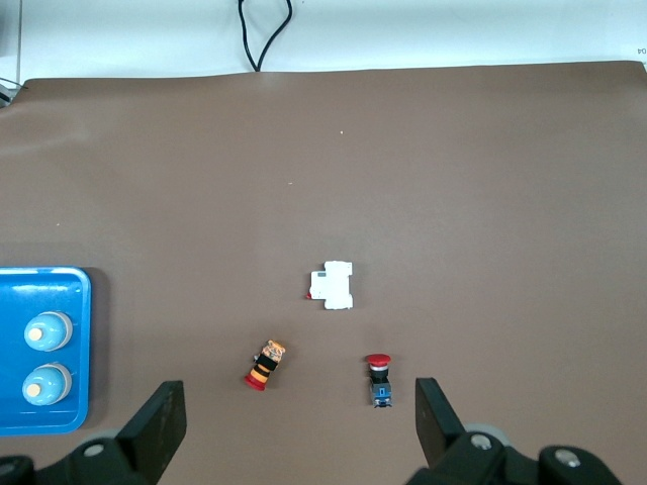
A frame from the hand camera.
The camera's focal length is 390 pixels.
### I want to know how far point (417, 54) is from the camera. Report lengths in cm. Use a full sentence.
Along the camera's viewing axis, point (417, 54) is 70.7 centimetres out.

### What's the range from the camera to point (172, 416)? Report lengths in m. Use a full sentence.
Point (172, 416) lies at roughly 0.137 metres from the camera.

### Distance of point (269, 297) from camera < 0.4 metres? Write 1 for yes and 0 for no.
0

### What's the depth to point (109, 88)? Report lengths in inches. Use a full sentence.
Looking through the camera, point (109, 88) is about 27.1 inches away.

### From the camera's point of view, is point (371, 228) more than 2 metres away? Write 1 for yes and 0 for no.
0

